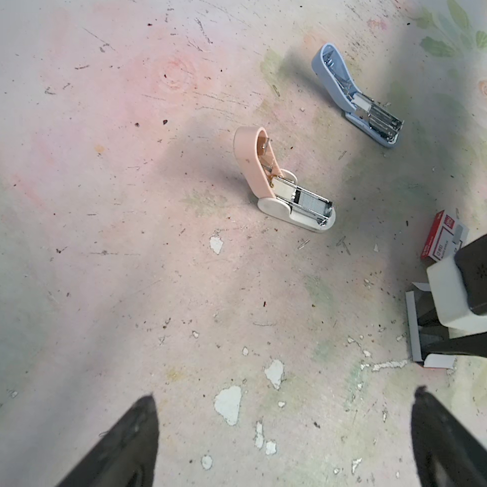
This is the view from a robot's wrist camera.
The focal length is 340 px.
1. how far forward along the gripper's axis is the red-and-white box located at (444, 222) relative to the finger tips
20.9 centimetres
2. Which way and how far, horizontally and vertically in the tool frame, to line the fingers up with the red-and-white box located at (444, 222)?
15.1 centimetres right; 5.8 centimetres down
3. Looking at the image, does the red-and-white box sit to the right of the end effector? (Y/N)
Y
